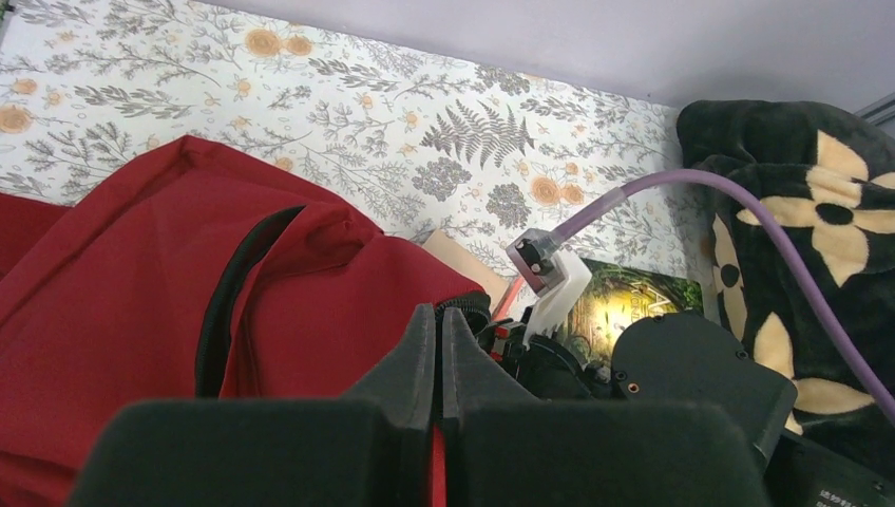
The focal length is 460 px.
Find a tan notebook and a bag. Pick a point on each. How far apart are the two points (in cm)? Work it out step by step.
Tan notebook: at (439, 243), depth ≈ 50.6 cm
Bag: at (140, 308), depth ≈ 37.4 cm
Difference across the image ≈ 25.3 cm
Depth difference = 50.6 − 37.4 = 13.2 cm
Total distance = √(difference across the image² + depth difference²) = √(25.3² + 13.2²) = 28.5 cm
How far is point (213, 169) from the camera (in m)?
0.431
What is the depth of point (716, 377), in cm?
18.4
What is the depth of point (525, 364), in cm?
26.6
